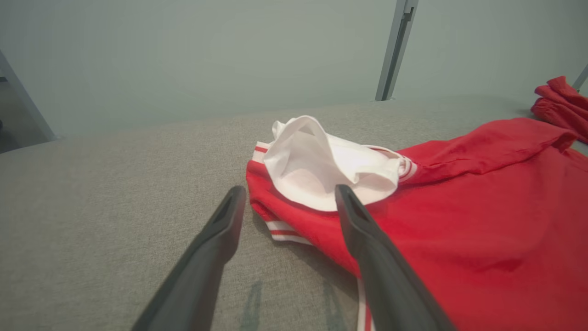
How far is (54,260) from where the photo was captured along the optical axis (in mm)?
161

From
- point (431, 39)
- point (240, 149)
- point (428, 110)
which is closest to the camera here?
point (240, 149)

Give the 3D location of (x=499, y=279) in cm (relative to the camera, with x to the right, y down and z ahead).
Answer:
(14.2, 7.2, 14.9)

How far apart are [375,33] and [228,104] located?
460 mm

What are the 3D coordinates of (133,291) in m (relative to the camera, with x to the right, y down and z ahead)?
(-0.106, 0.077, 0.146)

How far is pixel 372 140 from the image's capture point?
28.8 cm

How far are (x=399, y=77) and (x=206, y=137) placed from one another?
69.1 centimetres

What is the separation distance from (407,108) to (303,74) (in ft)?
1.163

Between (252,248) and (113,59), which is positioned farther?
(113,59)

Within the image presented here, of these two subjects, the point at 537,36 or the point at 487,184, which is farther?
the point at 537,36

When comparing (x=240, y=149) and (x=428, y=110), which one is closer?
(x=240, y=149)

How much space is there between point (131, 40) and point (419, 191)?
2.147 feet

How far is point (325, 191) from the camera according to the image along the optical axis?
182 millimetres

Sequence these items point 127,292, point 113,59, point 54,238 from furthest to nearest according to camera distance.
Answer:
point 113,59 → point 54,238 → point 127,292

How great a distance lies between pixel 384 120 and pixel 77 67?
27.06 inches

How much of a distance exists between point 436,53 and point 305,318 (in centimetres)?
87.0

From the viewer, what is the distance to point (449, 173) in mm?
217

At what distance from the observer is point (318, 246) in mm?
154

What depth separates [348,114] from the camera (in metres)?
0.360

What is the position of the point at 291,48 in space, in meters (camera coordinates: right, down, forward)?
(-0.005, -0.336, 0.593)

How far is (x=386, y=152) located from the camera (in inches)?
7.94

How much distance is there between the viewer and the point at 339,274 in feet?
0.511

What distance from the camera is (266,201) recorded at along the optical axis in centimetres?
17.5
